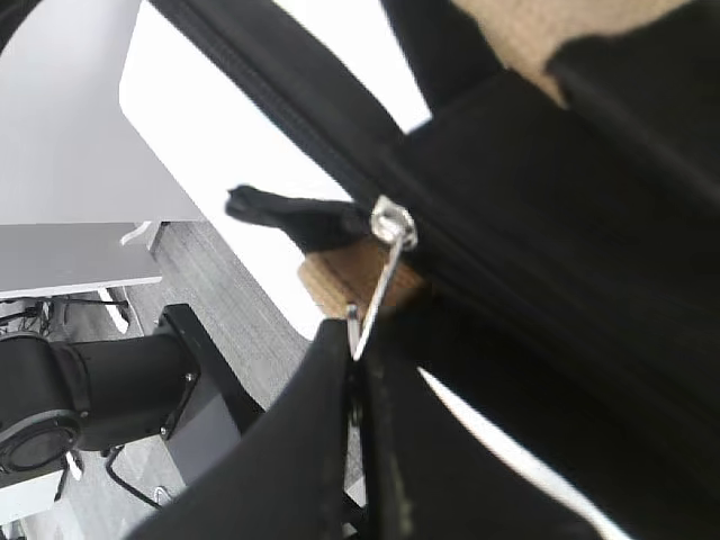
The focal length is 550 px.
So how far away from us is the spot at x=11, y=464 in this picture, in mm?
It's 368 millimeters away.

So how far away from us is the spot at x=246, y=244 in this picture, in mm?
It's 493 millimeters away.

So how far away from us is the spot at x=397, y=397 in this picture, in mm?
It's 86 millimeters away.

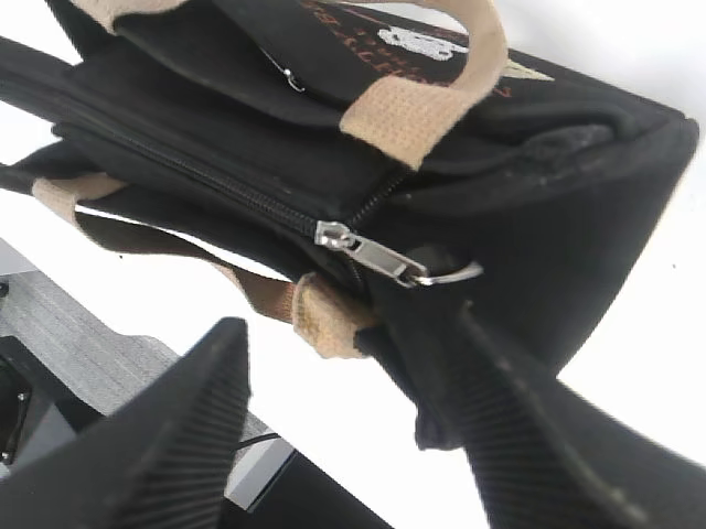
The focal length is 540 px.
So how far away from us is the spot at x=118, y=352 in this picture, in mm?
It's 1591 millimeters away.

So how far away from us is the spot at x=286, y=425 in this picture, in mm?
It's 419 millimeters away.

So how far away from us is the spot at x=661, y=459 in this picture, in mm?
It's 68 millimeters away.

